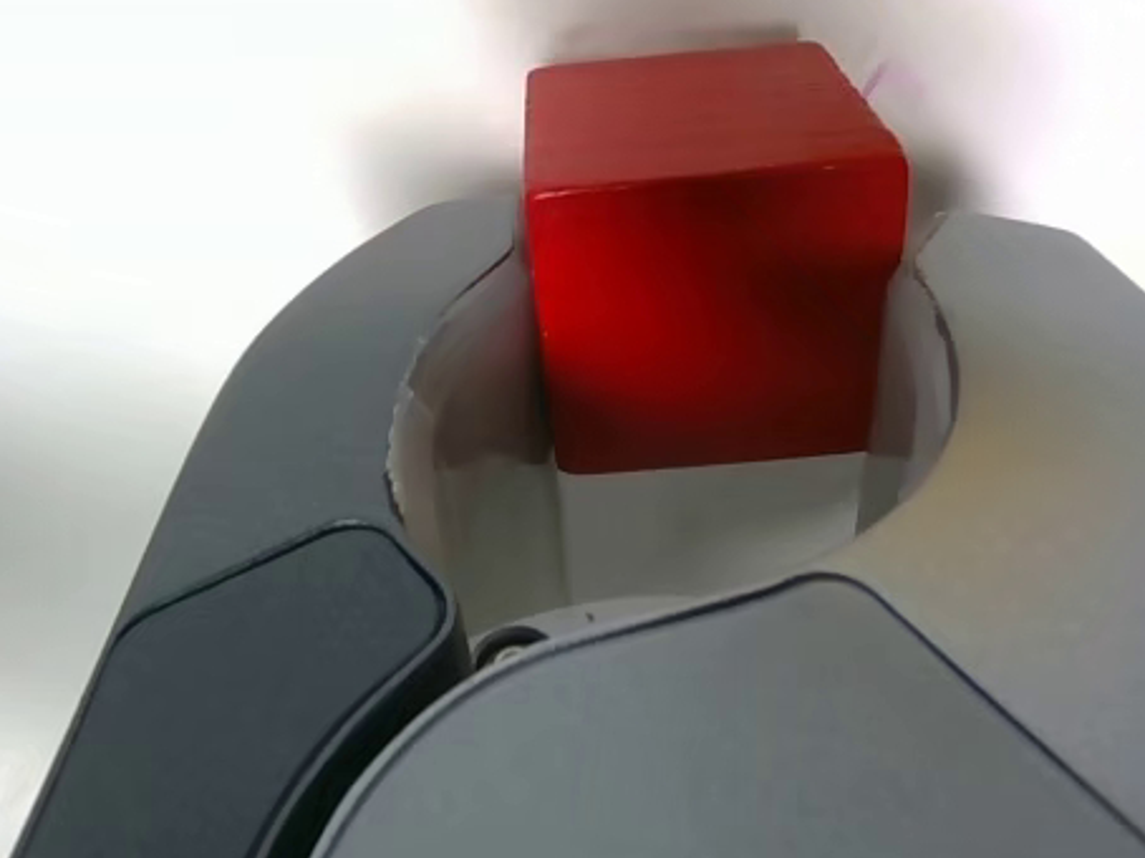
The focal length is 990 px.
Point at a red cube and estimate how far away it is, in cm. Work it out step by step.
Location: (714, 193)
Opposite edges: (533, 273), (902, 240)
Apparent span = sqrt((902 - 533)^2 + (273 - 240)^2) = 370 px
Real span ≈ 3.9 cm
Depth = focal length * real span / apparent span = 990 * 3.9 / 370 = 10.4 cm
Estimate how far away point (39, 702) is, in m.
0.240
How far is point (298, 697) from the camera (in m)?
0.064
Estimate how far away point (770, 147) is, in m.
0.103
